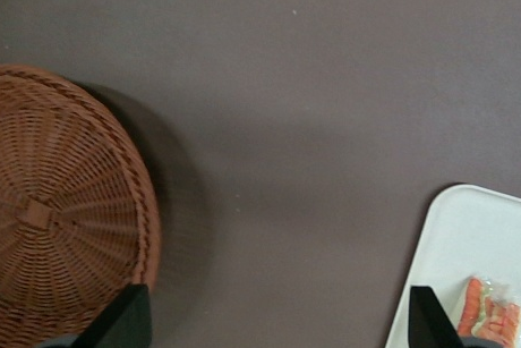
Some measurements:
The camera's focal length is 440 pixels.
claw tip to the basket at <47, 218> distance (mm):
377
